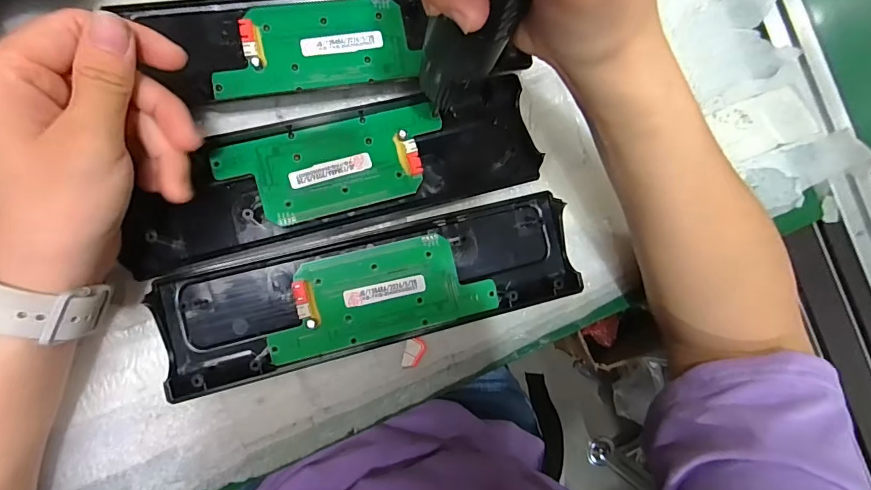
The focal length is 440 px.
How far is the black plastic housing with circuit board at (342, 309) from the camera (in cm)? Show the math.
Edges: (163, 342), (565, 246)
Actual size ≈ 24.9 cm
Size in pixels = √((565 − 163)² + (342 − 246)²) = 413 px
Depth = focal length × actual size / size in pixels = 440 × 24.9 / 413 = 26.5 cm
